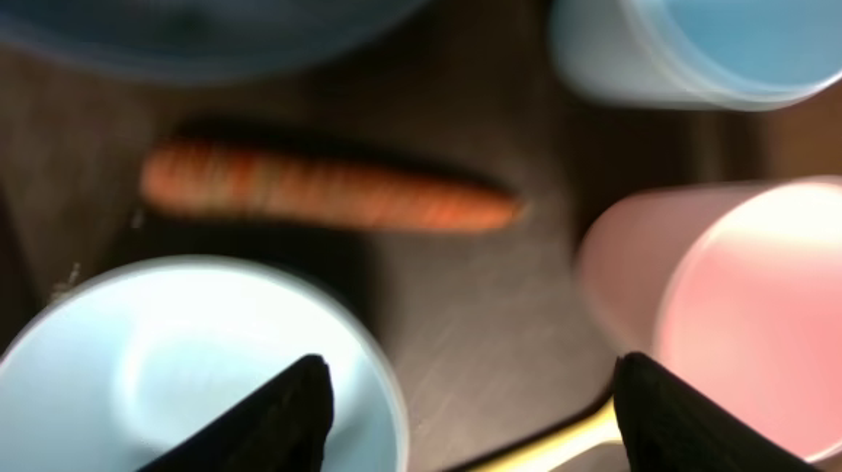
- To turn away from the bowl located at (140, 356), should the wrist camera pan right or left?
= right
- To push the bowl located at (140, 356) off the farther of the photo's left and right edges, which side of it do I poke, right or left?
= left
